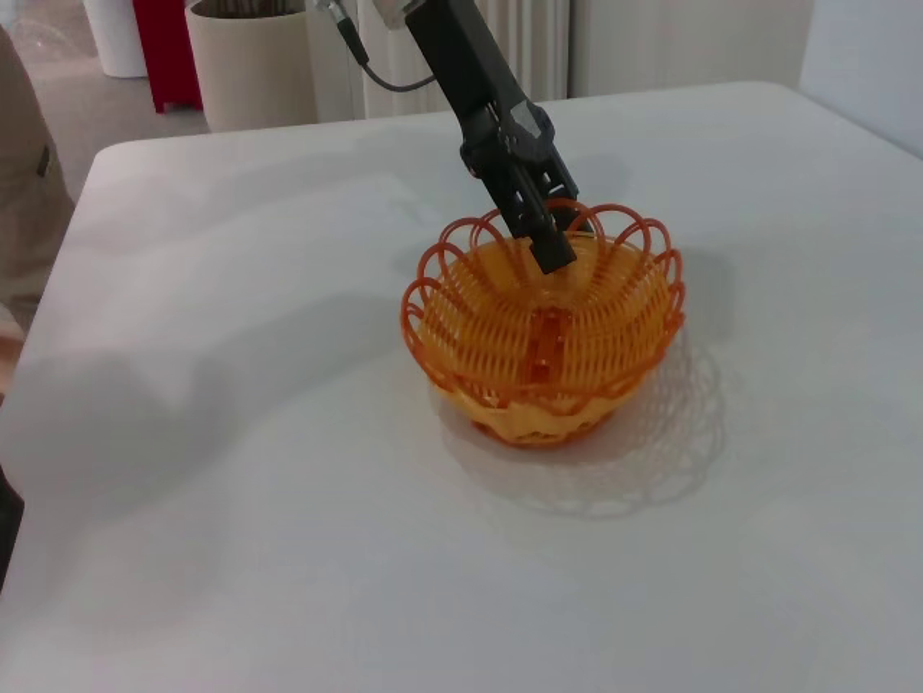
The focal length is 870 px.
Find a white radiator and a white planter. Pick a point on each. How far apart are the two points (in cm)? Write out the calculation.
White radiator: at (530, 29), depth ≈ 176.9 cm
White planter: at (251, 61), depth ≈ 188.9 cm
Offset in the image plane ≈ 59.0 cm
Depth offset = 188.9 − 176.9 = 12.0 cm
Total distance = √(offset in the image plane² + depth offset²) = √(59.0² + 12.0²) = 60.2 cm
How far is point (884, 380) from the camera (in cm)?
39.4
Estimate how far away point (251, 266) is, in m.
0.511
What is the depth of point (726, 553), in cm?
30.9
